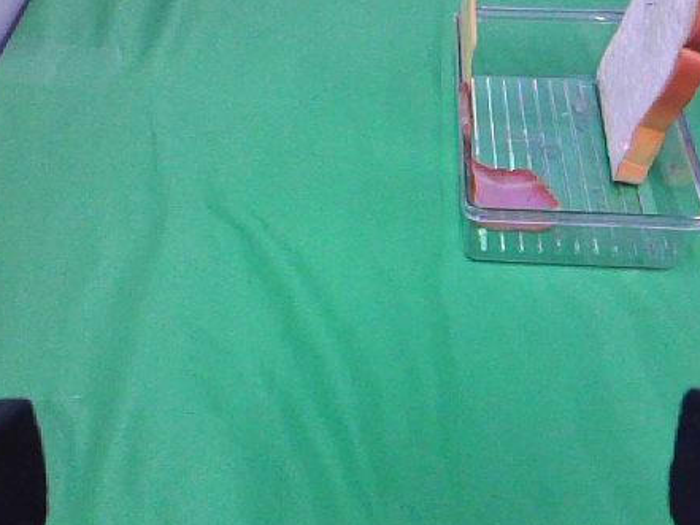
Input: Estimate how far from the lens the spot at pixel (402,160) is.
1) 27.5 centimeters 2) 14.8 centimeters 3) 51.1 centimeters 4) 95.0 centimeters
Output: 3
Input: I want to know how far the spot at pixel (72,146) is from the camera.
1) 11.6 centimeters 2) 51.6 centimeters 3) 24.5 centimeters
Output: 2
Input: Is the spot at pixel (381,184) or is the spot at pixel (667,341) the farther one from the camera?
1) the spot at pixel (381,184) 2) the spot at pixel (667,341)
Output: 1
Input: What's the camera's distance to the spot at pixel (32,210)?
1) 48.1 centimeters 2) 80.4 centimeters
Output: 1
Input: I'd like to know the distance between the spot at pixel (183,389) and the spot at pixel (72,146).
1) 20.4 centimeters 2) 40.0 centimeters
Output: 1
Input: Which is closer to where the photo was taken from, the spot at pixel (183,389) or the spot at pixel (246,108)?
1) the spot at pixel (183,389) 2) the spot at pixel (246,108)
Output: 1
